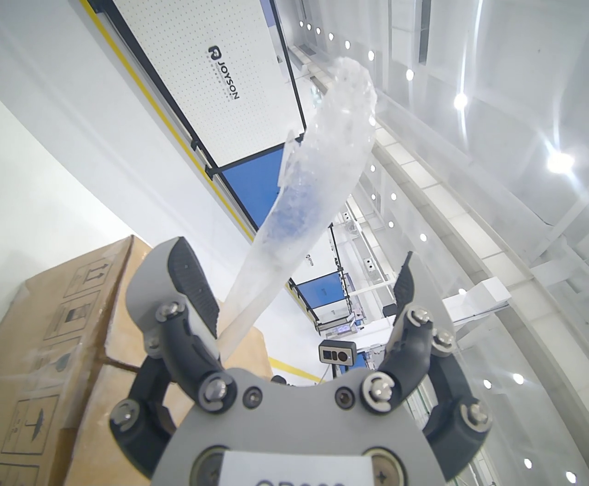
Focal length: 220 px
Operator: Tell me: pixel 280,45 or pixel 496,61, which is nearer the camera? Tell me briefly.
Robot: The nearer to the camera, of pixel 280,45 and pixel 496,61, is pixel 280,45.
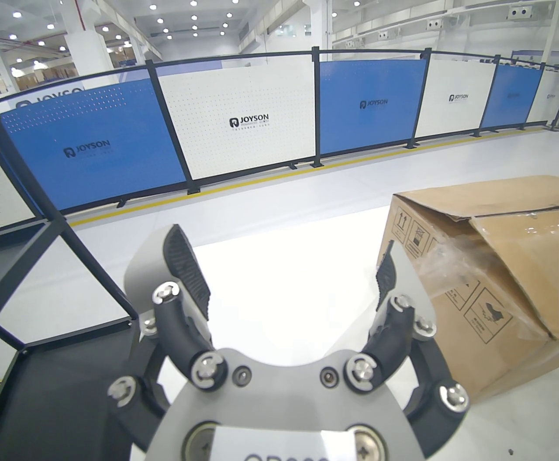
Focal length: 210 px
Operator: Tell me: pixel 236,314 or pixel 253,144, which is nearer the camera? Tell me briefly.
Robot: The nearer to the camera, of pixel 236,314 and pixel 253,144, is pixel 236,314.
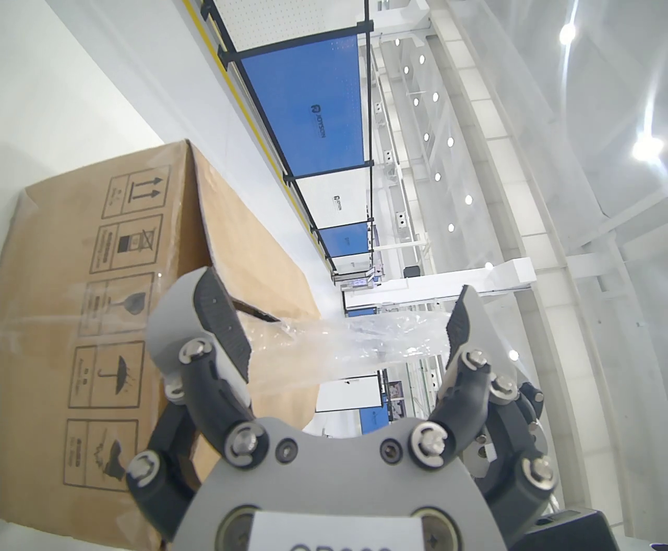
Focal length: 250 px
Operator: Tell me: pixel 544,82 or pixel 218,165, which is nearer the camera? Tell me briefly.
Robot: The nearer to the camera, of pixel 544,82 and pixel 218,165, is pixel 218,165.
